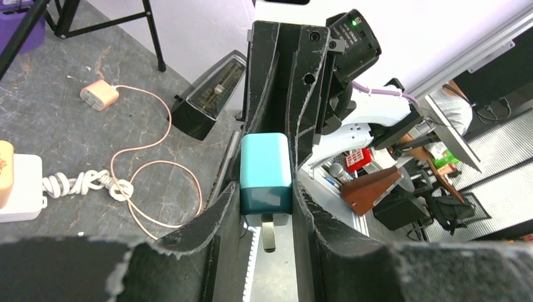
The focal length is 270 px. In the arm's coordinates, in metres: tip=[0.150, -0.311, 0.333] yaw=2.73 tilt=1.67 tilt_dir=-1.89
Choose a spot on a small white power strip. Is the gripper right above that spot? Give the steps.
Small white power strip: pixel (26, 201)
Where the gripper would land: (267, 185)
Gap right in the image ~ -0.129 m
Gap up in the image ~ 0.094 m (measured parallel to the ground, though from here the point appears below the landing spot)
Image right, in the arm's axes = (cos(yaw), sin(yaw)) = (cos(2.73), sin(2.73)) = (-0.916, 0.400)
Image up, in the arm's axes = (-sin(yaw), cos(yaw)) = (-0.400, -0.916)
Move = gap right * image right + gap up * image up = -0.129 * (-0.916, 0.400) + 0.094 * (-0.400, -0.916) = (0.081, -0.138) m
Target = tip + move = (0.150, -0.311) + (0.081, -0.138) = (0.231, -0.449) m
Distance to move = sqrt(0.081**2 + (-0.138)**2) = 0.160 m
Lined up (within 0.02 m)? 0.160 >= 0.02, so no
